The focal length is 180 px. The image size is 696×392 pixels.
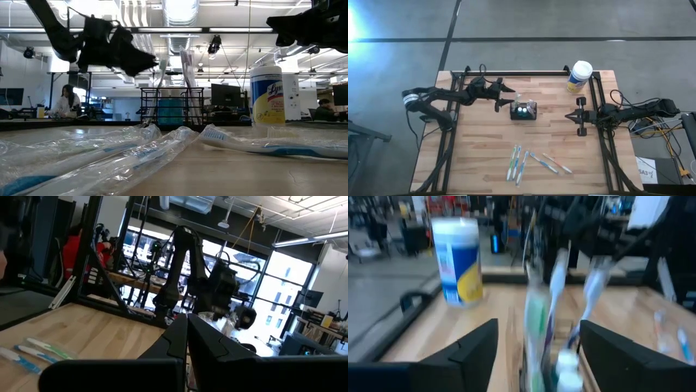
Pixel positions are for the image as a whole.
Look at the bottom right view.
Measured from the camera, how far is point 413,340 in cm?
35.5

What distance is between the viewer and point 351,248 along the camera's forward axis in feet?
9.820

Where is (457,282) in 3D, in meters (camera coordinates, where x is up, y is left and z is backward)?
(0.033, 0.164, -0.438)

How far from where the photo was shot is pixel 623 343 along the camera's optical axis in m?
0.073

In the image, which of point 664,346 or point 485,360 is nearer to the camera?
point 485,360

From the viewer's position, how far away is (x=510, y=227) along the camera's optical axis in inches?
144.61

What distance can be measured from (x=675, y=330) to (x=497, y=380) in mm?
428

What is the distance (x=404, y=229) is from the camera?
3238mm

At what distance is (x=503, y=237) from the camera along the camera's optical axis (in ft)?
12.164

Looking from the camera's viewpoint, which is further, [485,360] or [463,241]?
[463,241]

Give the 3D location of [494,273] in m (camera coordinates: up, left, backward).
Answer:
(0.082, 0.111, -0.662)

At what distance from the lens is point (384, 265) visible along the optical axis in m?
3.099

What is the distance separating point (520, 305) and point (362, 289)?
2.728 m

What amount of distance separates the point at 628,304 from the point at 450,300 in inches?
20.04

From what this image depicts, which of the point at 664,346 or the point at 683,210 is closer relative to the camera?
the point at 664,346

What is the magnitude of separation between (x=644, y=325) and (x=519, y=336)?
0.309 meters

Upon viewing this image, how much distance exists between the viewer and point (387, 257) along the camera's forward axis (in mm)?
3503
